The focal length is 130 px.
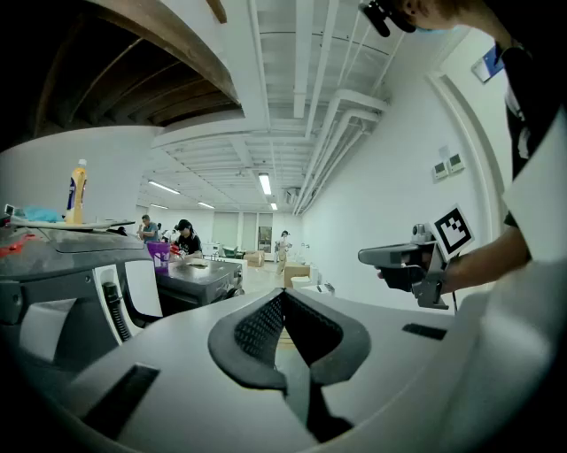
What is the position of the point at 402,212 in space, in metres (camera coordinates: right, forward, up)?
(0.944, 0.843, 0.098)

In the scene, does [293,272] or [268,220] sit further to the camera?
[268,220]

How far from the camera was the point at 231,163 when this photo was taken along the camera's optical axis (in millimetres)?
2682

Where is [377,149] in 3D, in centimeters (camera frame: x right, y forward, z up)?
(96.6, 108.2, 76.6)

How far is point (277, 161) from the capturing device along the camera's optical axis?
2599mm

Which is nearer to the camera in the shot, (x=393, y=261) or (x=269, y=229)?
(x=393, y=261)

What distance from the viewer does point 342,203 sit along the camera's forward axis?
6.806 ft

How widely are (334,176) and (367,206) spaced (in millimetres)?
1284

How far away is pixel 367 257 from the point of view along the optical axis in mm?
201

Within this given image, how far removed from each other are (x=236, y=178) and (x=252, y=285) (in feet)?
9.971

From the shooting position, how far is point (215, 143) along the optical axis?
6.523 ft

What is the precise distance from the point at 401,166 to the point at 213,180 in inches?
161.98

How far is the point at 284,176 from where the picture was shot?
3328mm

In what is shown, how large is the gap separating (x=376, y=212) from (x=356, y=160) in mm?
820

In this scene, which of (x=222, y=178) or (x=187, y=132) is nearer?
(x=187, y=132)

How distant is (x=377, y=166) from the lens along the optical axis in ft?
3.695

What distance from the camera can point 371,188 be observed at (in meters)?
1.277

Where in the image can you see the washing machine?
(80, 283)
